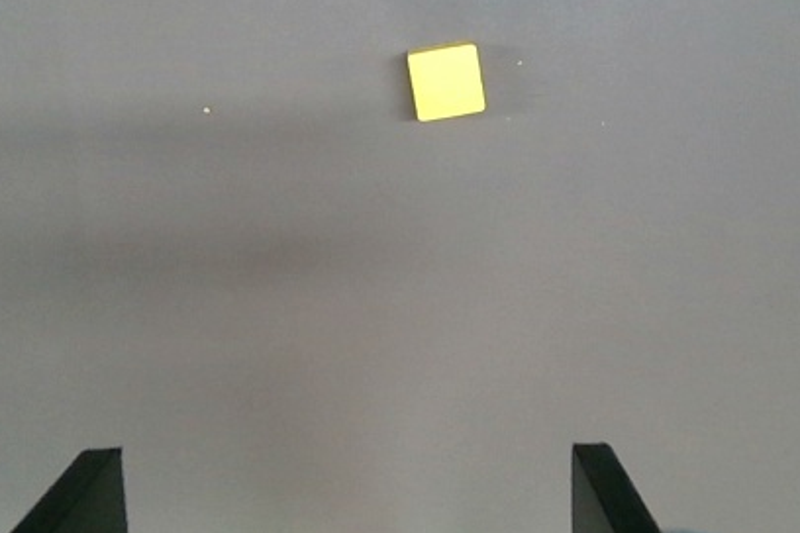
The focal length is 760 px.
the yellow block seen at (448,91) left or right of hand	right
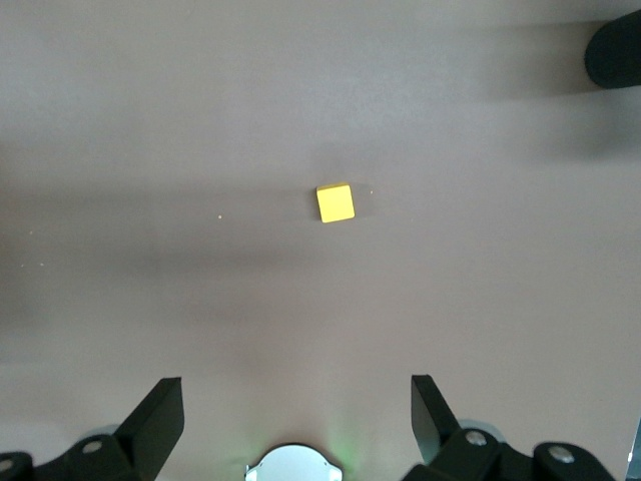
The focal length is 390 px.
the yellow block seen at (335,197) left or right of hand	right
